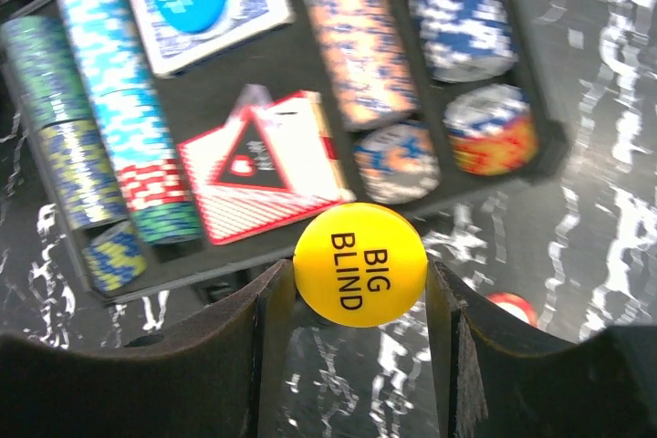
* **the yellow button at (359, 253) real width (millimeters):** 47
